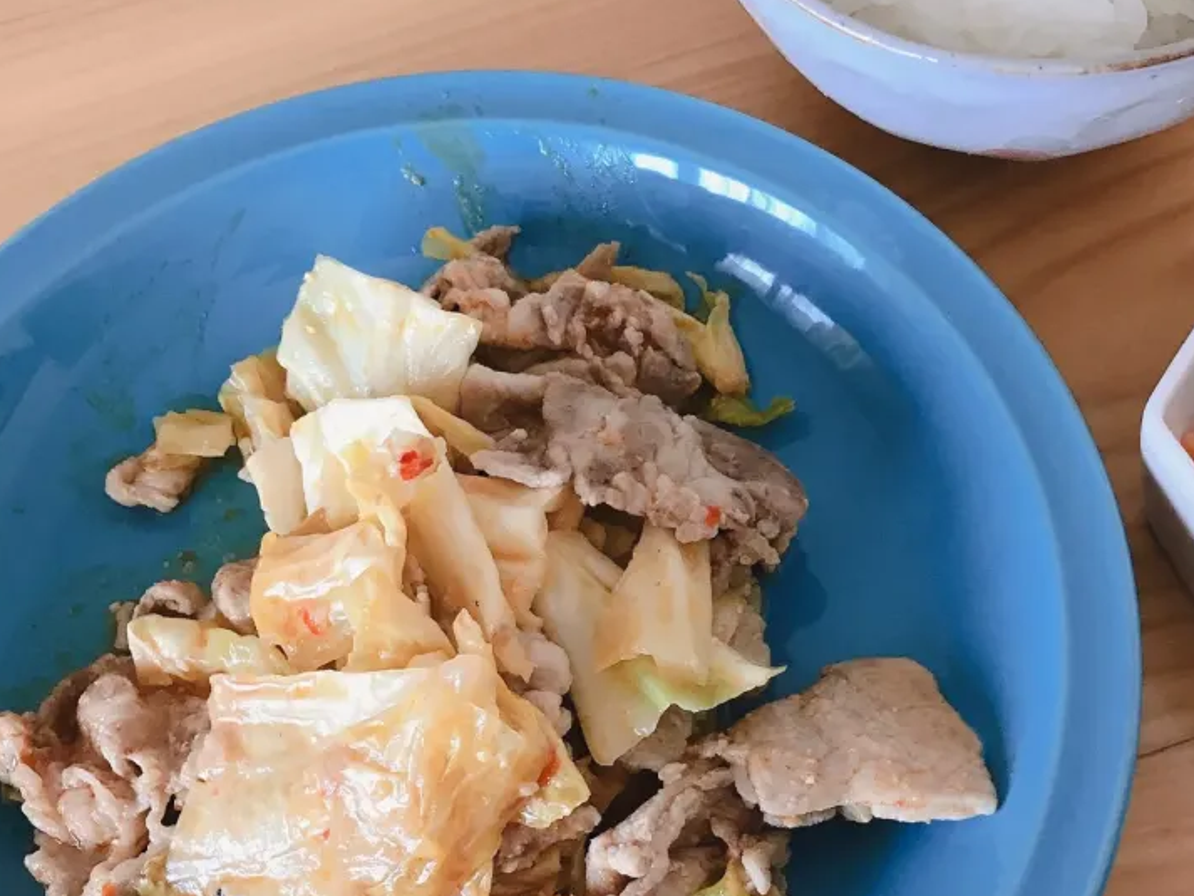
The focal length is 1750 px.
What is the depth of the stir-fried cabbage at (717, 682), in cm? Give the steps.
Edge pixels: (641, 694), (769, 666)
True span ≈ 2.0 cm
Apparent span = √((769 - 641)² + (694 - 666)²) = 131 px
Distance = focal length × true span / apparent span = 1750 × 2.0 / 131 = 26.7 cm
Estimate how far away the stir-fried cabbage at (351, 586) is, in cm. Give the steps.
Edge pixels: (256, 633), (445, 634)
True span ≈ 2.7 cm
Apparent span = √((445 - 256)² + (634 - 633)²) = 189 px
Distance = focal length × true span / apparent span = 1750 × 2.7 / 189 = 25.0 cm
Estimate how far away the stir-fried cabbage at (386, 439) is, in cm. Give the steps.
Edge pixels: (306, 506), (427, 428)
True span ≈ 2.2 cm
Apparent span = √((427 - 306)² + (506 - 428)²) = 144 px
Distance = focal length × true span / apparent span = 1750 × 2.2 / 144 = 26.7 cm
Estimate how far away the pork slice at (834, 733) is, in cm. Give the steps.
Edge pixels: (707, 748), (979, 740)
True span ≈ 3.9 cm
Apparent span = √((979 - 707)² + (748 - 740)²) = 272 px
Distance = focal length × true span / apparent span = 1750 × 3.9 / 272 = 25.1 cm
